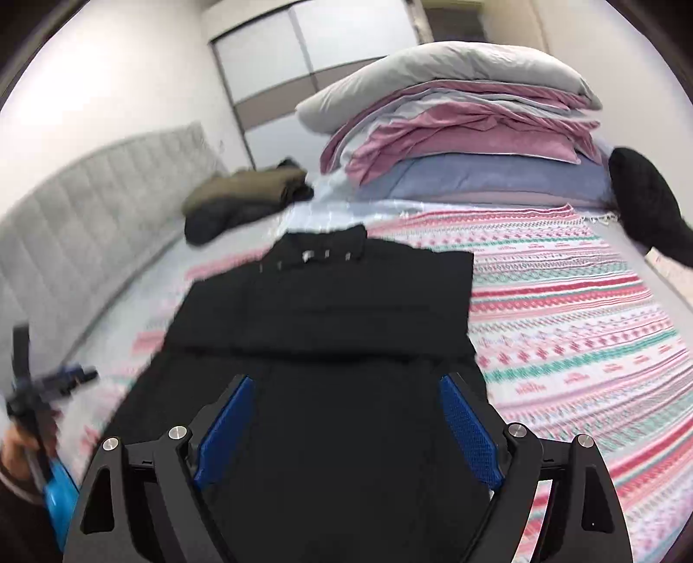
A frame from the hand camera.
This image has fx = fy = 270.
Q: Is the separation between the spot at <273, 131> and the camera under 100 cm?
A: nope
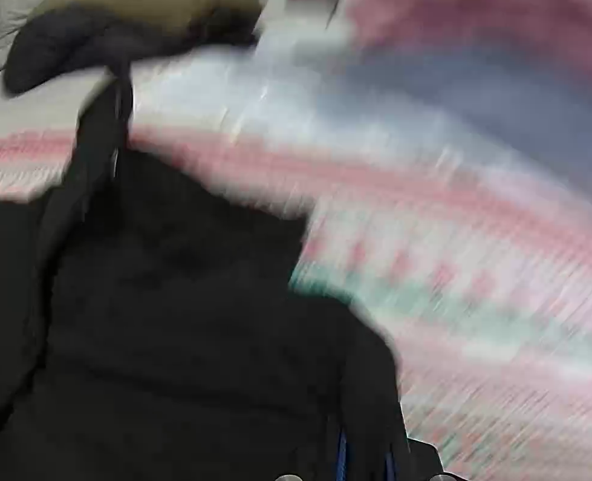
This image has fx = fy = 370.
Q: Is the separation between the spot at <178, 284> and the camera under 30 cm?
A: yep
